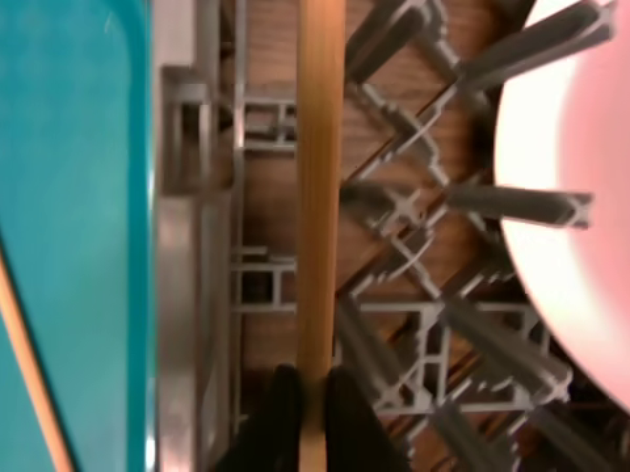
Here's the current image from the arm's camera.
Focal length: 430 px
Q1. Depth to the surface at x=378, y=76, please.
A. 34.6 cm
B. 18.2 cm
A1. B

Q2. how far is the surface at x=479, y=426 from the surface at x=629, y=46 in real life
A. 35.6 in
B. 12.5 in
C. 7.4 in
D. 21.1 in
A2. C

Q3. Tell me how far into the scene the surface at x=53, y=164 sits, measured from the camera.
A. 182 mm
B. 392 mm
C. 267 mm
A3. A

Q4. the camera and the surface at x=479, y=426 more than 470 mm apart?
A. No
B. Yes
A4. A

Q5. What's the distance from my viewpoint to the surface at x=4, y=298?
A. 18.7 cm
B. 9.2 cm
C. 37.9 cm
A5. A

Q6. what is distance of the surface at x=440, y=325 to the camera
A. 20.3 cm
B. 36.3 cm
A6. A

